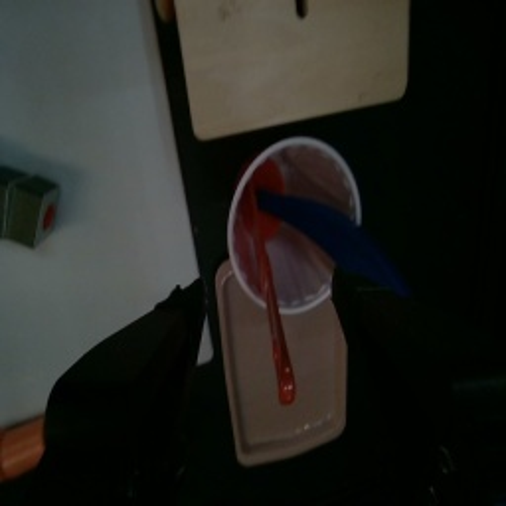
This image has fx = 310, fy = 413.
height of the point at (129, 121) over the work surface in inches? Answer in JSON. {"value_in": 0.0}
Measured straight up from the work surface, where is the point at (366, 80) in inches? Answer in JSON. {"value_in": 3.5}
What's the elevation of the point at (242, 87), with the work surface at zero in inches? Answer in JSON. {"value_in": 3.5}
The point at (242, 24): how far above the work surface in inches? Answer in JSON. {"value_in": 3.5}
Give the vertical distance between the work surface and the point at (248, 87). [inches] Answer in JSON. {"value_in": 3.5}
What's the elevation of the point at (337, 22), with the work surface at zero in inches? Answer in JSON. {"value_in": 3.5}
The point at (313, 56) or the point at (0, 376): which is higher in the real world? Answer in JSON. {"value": "point at (313, 56)"}
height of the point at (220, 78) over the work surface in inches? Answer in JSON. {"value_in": 3.5}
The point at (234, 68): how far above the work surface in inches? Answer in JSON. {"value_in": 3.5}
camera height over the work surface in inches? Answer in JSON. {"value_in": 11.9}
